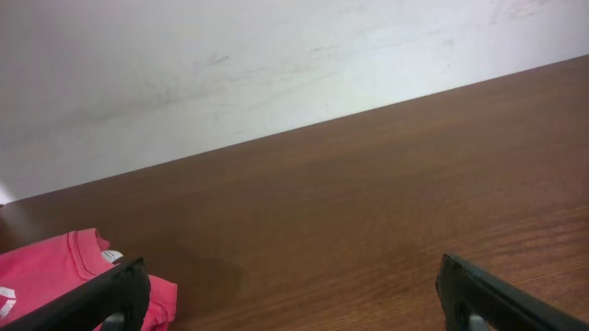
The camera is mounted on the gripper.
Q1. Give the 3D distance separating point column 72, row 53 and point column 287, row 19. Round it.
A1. approximately 38 centimeters

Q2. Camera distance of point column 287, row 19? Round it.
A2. approximately 53 centimeters

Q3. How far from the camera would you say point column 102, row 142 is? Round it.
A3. approximately 59 centimeters

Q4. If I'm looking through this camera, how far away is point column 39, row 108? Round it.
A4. approximately 54 centimeters

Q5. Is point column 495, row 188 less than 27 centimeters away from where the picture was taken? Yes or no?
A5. no

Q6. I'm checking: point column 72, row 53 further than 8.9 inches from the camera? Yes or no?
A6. yes

